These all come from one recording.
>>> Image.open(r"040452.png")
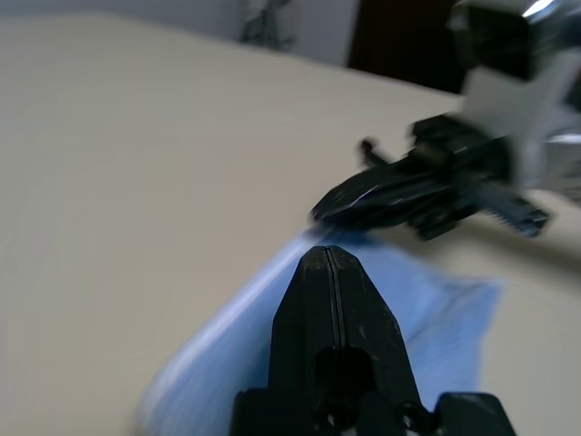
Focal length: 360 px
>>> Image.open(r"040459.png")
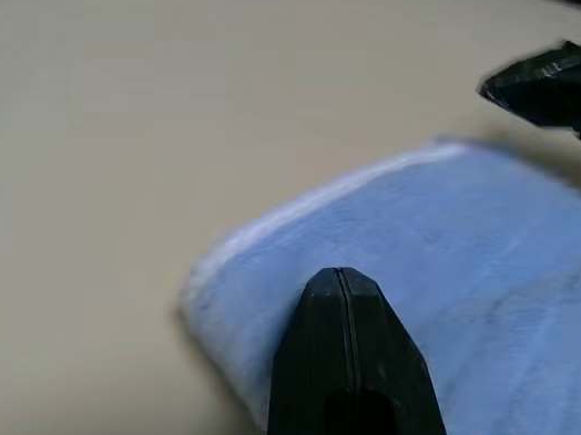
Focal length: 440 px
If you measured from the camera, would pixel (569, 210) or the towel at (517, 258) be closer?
The towel at (517, 258).
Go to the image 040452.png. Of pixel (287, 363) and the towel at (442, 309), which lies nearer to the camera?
Pixel (287, 363).
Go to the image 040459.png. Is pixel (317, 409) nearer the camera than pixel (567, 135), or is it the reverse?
Pixel (317, 409).
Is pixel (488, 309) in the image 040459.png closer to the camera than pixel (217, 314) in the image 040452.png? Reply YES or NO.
YES.
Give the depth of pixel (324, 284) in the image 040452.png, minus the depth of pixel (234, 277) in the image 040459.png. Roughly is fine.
-4 cm.
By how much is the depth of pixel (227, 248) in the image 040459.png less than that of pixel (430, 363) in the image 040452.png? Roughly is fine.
5 cm.
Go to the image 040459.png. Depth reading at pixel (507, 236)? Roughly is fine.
17 cm.
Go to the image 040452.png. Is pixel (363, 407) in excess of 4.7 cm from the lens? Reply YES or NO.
YES.
